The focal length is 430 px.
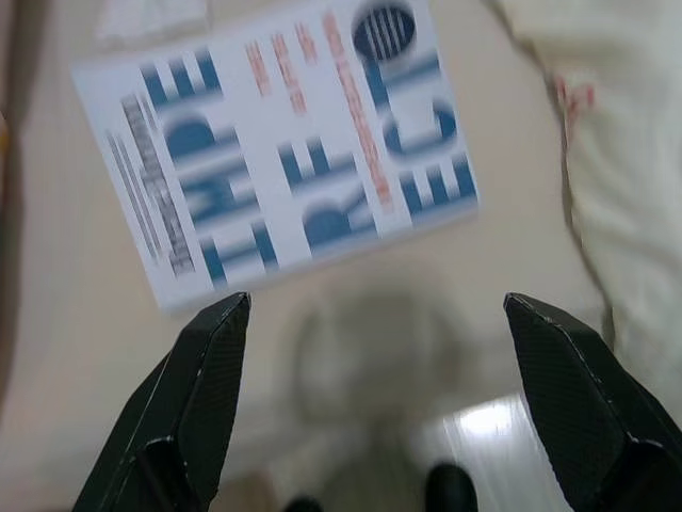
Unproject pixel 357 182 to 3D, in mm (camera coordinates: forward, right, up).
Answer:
(259, 8, 41)

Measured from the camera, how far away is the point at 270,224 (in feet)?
0.85

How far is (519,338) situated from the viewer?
4.19 inches

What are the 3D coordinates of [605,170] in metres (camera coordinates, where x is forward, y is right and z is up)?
(0.245, 0.149, 0.046)

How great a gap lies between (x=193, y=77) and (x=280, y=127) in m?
0.06

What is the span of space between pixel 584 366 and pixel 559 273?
0.20m

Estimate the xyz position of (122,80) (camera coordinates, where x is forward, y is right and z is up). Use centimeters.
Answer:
(25.0, -12.9, 9.9)

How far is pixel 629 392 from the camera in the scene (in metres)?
0.07

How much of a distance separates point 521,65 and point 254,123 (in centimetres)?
18.4

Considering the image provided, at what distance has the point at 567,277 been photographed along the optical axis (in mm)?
256

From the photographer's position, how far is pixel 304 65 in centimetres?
25.5

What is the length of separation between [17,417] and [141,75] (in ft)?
0.72

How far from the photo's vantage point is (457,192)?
0.853ft

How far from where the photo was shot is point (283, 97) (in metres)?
0.26

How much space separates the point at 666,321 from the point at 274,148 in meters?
0.24

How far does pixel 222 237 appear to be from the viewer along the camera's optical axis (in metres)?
0.26

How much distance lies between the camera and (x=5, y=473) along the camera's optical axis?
0.875 ft

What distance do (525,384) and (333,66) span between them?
21.3 cm
